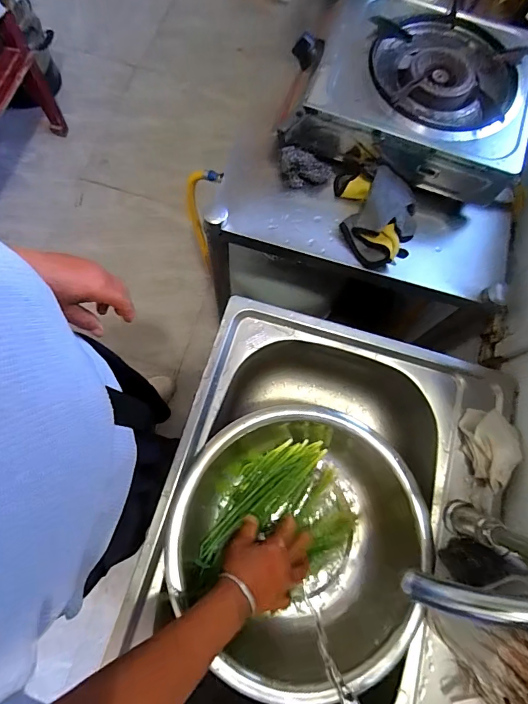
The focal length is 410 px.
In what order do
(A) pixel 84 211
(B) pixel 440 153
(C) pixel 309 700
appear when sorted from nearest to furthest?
1. (C) pixel 309 700
2. (B) pixel 440 153
3. (A) pixel 84 211

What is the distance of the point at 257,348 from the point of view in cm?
59.6

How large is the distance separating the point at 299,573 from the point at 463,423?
29.8cm

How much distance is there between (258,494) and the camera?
61.0 centimetres

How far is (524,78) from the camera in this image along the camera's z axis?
583 millimetres

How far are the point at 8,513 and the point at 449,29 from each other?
0.839 metres

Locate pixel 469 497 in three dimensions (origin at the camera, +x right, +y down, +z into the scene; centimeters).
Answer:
(26.9, 18.9, 53.9)

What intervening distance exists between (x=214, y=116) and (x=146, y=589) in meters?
1.548

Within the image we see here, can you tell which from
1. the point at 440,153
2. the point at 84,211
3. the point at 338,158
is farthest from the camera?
the point at 84,211

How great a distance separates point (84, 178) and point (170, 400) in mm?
928

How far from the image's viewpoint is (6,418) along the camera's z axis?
0.715ft

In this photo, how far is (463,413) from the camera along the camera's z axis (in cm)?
56.8

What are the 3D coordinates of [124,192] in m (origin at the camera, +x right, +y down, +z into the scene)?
(-0.521, -0.597, 1.496)

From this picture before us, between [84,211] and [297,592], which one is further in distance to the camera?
[84,211]

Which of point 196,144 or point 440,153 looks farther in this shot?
point 196,144

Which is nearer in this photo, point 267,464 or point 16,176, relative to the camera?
point 267,464

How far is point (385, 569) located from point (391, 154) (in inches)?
24.21

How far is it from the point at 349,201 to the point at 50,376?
550 mm

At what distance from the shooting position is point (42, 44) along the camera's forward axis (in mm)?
1406

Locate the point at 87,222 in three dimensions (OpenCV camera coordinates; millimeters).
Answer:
(-646, -477, 1471)

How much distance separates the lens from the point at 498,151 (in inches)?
22.22

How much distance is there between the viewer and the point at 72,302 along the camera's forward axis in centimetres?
42.7

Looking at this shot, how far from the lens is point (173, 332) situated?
1349 millimetres
